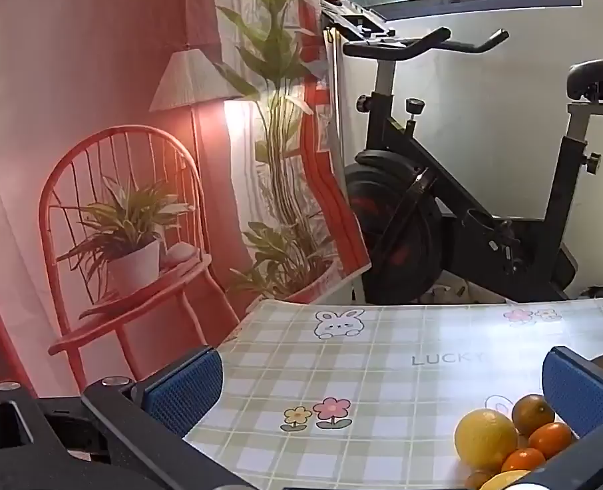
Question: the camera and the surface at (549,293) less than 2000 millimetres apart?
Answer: yes

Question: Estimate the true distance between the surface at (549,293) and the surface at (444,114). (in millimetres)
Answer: around 681 millimetres

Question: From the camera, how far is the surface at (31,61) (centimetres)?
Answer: around 74.5 centimetres

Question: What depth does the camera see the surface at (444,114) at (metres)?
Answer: around 1.539 metres

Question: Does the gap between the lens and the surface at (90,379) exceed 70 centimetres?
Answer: yes

